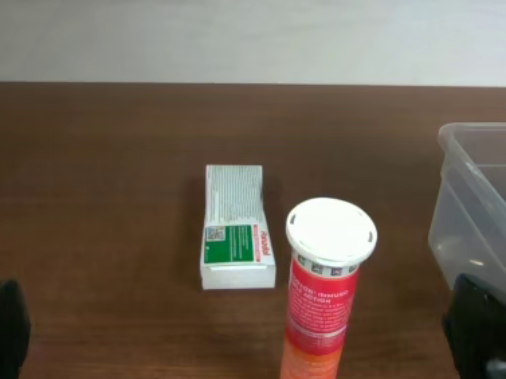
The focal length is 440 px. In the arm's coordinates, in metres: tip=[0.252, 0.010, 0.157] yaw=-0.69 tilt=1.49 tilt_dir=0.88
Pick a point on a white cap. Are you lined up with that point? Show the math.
White cap: at (330, 230)
Spot straight below the gripper: below the picture
Offset right in the picture: about 0.035 m
Offset up in the picture: about 0.058 m
Picture right, in the arm's axes = (cos(yaw), sin(yaw)) = (cos(-0.69), sin(-0.69)) = (0.771, -0.637)
Picture up, in the arm's axes = (-sin(yaw), cos(yaw)) = (0.637, 0.771)
Move = offset right * picture right + offset up * picture up = 0.035 * (0.771, -0.637) + 0.058 * (0.637, 0.771) = (0.064, 0.022) m
New position = tip + move = (0.252, 0.010) + (0.064, 0.022) = (0.316, 0.032) m
Length of the move = sqrt(0.064^2 + 0.022^2) = 0.068 m
Lined up (within 0.02 m)? 0.068 >= 0.02, so no
